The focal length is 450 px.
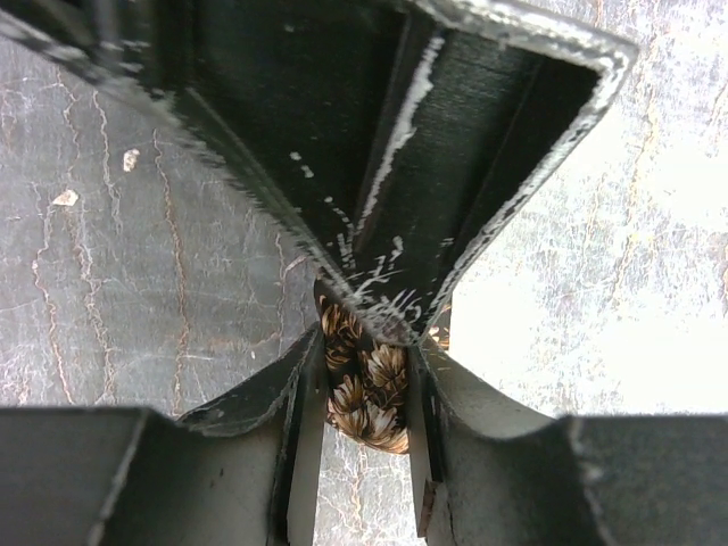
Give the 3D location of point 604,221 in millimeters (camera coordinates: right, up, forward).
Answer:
(93, 21, 176)

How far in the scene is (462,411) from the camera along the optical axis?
0.076m

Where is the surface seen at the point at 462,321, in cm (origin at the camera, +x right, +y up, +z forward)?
(3.7, -1.9, 17.8)

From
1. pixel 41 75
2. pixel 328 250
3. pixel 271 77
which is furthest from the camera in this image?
pixel 41 75

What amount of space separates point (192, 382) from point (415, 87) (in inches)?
5.85

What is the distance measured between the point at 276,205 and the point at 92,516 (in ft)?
0.187

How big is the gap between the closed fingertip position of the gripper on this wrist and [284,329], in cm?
3.7

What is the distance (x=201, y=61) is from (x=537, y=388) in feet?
0.581

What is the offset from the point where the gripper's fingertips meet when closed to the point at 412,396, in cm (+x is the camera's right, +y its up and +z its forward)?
(1.2, -1.2, -3.6)

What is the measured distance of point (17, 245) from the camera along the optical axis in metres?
0.152

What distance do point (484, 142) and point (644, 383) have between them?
17.7cm

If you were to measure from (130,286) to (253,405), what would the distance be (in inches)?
4.15

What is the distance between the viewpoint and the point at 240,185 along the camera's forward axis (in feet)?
0.243

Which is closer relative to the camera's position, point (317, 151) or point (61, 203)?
point (317, 151)

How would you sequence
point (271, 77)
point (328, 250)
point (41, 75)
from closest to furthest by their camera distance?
point (271, 77) → point (328, 250) → point (41, 75)

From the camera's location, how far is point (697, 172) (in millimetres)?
176

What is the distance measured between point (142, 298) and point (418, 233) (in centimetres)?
12.0

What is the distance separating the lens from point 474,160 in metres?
0.072

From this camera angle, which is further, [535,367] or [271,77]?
[535,367]

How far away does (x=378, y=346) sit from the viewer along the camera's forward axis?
12.6 centimetres

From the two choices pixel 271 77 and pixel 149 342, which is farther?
pixel 149 342

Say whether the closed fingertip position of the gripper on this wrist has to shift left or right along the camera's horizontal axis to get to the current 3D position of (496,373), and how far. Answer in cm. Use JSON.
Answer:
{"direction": "right", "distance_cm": 5.4}

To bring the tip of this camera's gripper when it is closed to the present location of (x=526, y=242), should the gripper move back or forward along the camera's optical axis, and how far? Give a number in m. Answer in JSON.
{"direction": "forward", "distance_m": 0.025}

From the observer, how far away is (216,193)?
0.156 meters

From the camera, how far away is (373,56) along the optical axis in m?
0.061

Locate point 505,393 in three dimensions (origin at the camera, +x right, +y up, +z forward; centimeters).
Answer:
(5.7, -5.0, 18.8)

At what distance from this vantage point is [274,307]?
0.168m
